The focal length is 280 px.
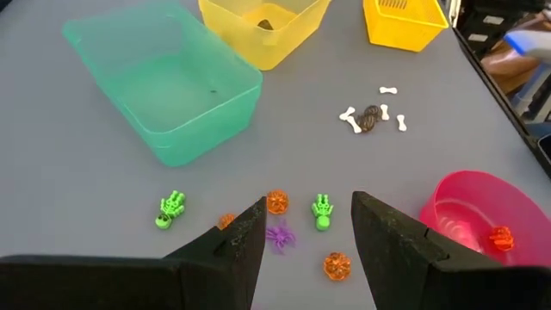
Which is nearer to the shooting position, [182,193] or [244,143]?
[182,193]

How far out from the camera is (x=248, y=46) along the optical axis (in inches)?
14.13

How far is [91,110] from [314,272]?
289 mm

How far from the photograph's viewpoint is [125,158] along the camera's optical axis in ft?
0.909

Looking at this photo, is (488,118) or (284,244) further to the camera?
(488,118)

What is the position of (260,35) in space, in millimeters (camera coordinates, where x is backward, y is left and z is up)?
(-335, 21, 148)

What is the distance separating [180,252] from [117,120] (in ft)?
0.956

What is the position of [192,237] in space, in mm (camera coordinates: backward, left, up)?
(-243, 75, -69)

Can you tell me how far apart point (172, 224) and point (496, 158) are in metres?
0.393

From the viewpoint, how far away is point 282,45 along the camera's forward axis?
0.361 meters

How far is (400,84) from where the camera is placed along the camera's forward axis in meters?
0.409

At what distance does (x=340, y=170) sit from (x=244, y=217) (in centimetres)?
23.9

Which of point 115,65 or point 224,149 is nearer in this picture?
point 224,149

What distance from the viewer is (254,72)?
11.16 inches

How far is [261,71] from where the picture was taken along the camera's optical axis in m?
0.381

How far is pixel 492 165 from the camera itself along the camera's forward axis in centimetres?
34.5

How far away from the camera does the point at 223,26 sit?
1.171 feet
